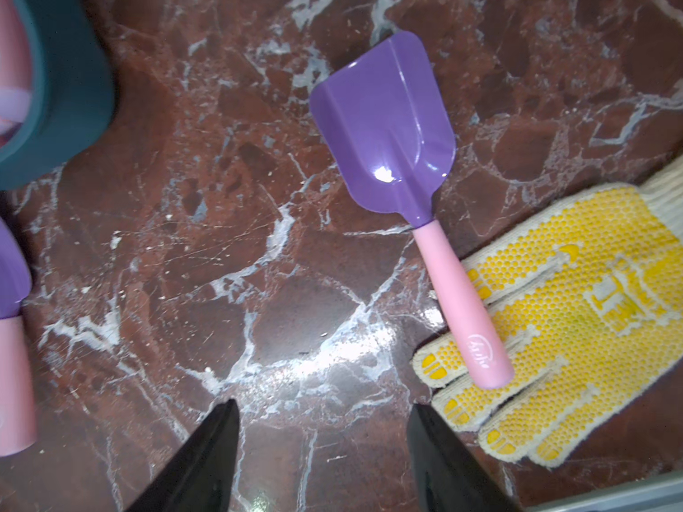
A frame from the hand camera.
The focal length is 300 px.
**Question:** Need the left-right offset of the square purple shovel at pixel [390, 124] wrt the fingertips. In metres, please. Round it.
**Answer:** My estimate is 0.04m to the right.

**Question:** Lateral shift needed to align the end effector with the yellow dotted glove at pixel [591, 307] (metres)? Round it.
**Answer:** From here, 0.17m to the right.

**Question:** From the fingertips, how far forward (along the gripper axis) is the yellow dotted glove at pixel [591, 307] (metres)? Round it.
**Answer:** That'd be 0.09m.

**Question:** Homework: in the wrist camera image, how far above or below the gripper axis is the square purple shovel at pixel [390, 124] (metres)? Round it.
**Answer:** Shift 0.06m up to line up.

**Question:** How far off is the square purple shovel at pixel [390, 124] from whoever took this picture (metres)? Round it.
**Answer:** Maybe 0.19m.

